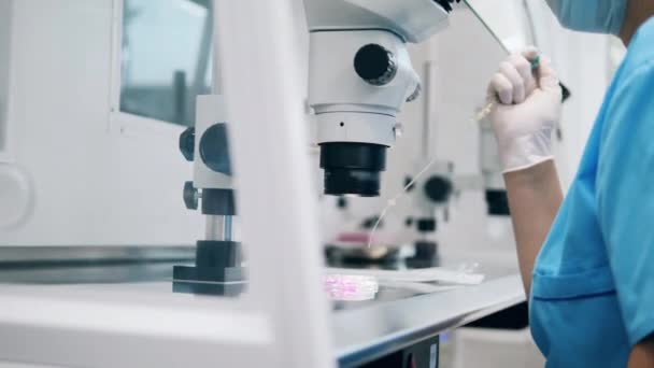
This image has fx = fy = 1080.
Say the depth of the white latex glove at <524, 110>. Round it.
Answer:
119 cm
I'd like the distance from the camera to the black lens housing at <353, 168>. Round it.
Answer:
103 cm
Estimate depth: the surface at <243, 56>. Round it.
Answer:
74 cm
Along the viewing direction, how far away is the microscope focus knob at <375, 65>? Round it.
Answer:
101 cm
